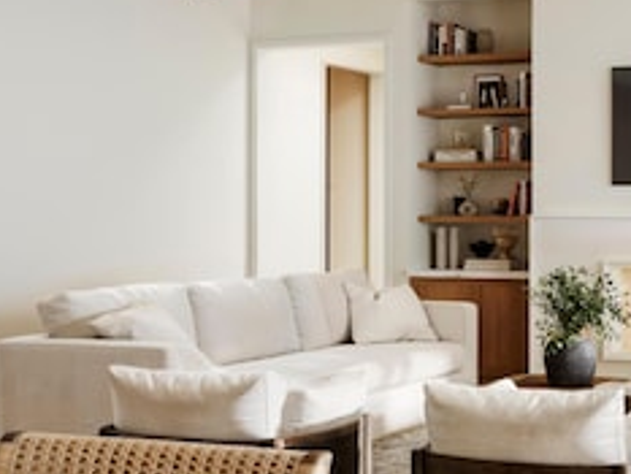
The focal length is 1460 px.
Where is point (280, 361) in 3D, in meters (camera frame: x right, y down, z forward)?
(-0.16, 0.60, 7.18)

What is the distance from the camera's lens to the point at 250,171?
10036 mm

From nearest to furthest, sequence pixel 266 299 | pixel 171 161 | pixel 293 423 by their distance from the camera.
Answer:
pixel 293 423 < pixel 266 299 < pixel 171 161

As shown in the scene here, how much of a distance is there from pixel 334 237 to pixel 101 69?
3.45m

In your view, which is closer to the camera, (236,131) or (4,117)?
(4,117)

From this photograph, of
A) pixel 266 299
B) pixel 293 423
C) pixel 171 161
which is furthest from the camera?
pixel 171 161

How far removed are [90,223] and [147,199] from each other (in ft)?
1.84

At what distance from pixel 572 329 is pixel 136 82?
3986mm

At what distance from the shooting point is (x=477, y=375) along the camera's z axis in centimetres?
866

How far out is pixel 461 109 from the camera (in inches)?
373

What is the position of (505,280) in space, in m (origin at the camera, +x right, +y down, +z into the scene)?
(1.19, 0.28, 9.22)

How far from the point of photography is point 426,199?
32.1 ft

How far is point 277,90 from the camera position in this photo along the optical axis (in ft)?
33.7

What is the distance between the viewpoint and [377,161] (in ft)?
39.5

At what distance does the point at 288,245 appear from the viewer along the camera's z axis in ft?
34.6

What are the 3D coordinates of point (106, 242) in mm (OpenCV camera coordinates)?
(-1199, 26, 8759)

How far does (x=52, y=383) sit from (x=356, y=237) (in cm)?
579

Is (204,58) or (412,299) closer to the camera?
(412,299)

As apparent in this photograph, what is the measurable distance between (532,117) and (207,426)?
486cm

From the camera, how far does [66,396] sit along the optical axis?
20.5 ft

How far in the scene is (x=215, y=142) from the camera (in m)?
9.70

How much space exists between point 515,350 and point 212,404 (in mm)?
4960

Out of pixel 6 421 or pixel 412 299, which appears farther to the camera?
pixel 412 299
